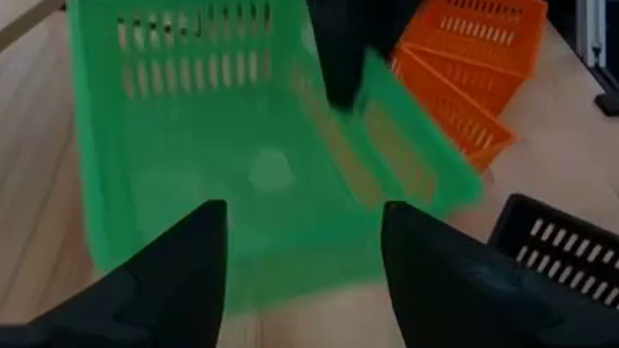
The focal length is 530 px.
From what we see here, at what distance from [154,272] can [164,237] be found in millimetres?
13

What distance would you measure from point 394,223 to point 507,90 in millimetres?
400

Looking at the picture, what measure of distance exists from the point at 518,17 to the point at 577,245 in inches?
11.78

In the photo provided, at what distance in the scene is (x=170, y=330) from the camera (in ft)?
0.207

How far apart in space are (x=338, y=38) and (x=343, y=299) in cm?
19.3

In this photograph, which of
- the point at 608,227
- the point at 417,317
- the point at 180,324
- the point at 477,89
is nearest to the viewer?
the point at 180,324

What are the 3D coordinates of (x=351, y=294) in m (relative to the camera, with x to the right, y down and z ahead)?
(0.026, 0.078, 0.351)

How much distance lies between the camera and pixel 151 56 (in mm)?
276

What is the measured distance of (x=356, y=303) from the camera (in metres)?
0.347

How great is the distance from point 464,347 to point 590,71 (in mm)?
571

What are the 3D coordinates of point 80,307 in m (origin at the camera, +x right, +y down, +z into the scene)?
(-0.027, 0.016, 0.061)

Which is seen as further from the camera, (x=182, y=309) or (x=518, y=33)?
(x=518, y=33)

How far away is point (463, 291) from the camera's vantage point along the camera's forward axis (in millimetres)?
77

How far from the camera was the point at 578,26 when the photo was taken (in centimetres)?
58.6

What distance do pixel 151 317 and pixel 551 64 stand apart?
58.6cm

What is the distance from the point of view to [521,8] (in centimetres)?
55.1

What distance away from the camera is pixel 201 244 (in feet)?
0.270

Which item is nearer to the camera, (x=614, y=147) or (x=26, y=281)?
(x=26, y=281)

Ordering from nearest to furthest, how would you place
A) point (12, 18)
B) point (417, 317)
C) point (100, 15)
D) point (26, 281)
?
1. point (417, 317)
2. point (100, 15)
3. point (12, 18)
4. point (26, 281)

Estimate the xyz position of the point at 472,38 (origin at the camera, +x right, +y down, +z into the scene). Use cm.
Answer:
(17.6, -14.8, 58.1)

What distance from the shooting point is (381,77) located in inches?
8.72

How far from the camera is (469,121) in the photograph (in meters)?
0.415

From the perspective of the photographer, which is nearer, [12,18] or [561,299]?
[561,299]
